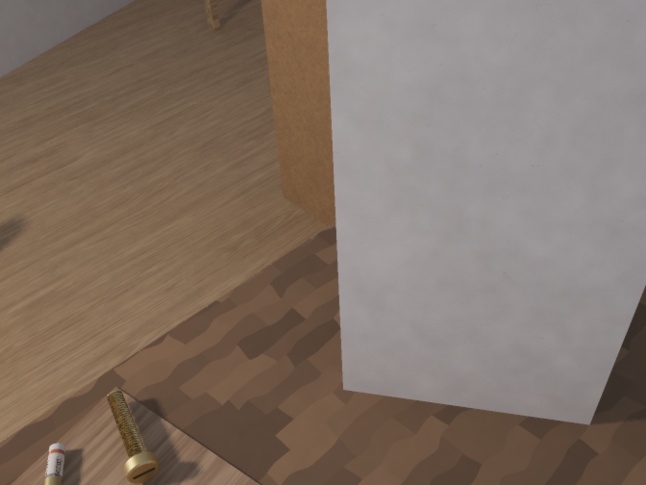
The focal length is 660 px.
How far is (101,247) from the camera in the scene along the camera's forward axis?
94.98 inches

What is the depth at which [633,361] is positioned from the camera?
2.808 feet

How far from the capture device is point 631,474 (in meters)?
0.743

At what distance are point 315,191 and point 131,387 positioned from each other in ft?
5.187

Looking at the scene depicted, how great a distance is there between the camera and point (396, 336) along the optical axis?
2.467 feet

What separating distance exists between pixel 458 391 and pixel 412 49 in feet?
1.444

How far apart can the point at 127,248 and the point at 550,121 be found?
6.802ft

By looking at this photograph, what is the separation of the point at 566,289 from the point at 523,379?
152 mm

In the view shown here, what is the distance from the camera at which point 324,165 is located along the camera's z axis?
2.256 metres

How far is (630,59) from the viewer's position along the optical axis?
1.615ft

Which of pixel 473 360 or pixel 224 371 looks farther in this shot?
pixel 224 371

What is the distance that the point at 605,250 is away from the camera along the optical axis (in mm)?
614

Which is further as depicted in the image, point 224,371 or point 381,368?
point 224,371

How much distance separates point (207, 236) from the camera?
2.433 meters

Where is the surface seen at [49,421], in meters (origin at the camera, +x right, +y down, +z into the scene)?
(-0.346, 0.225, 0.825)

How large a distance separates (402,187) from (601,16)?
0.213 metres

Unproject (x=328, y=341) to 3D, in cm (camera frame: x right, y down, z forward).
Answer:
(0.7, 13.4, 90.1)

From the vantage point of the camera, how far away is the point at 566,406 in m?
0.776

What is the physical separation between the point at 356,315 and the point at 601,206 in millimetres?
282

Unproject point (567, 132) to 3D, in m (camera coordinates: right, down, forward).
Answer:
(0.198, -0.089, 0.541)
